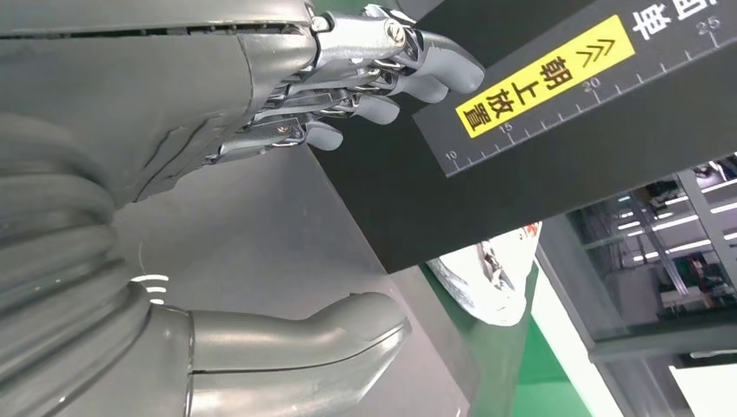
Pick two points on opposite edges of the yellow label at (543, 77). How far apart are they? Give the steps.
True size: about 2.3 cm
Edges: (535, 61), (554, 96)
Size in pixels = sqrt((554 - 535)^2 + (96 - 61)^2) = 40 px
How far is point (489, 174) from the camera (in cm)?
25.5
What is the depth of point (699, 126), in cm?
19.1
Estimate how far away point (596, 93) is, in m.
0.207
